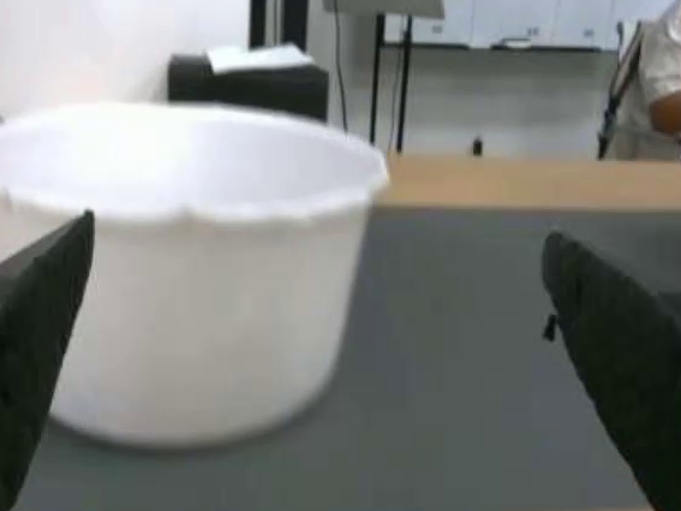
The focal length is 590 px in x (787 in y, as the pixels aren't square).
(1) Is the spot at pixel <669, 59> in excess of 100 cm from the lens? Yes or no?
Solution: yes
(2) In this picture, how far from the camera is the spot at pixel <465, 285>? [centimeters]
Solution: 47.7
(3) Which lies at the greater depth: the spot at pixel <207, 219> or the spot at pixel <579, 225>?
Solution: spot at pixel <579, 225>
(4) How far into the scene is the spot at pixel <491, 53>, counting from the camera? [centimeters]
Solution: 321.4
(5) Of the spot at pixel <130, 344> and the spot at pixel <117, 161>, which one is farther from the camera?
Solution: spot at pixel <117, 161>
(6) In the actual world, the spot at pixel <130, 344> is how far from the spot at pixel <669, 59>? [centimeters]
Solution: 226.5
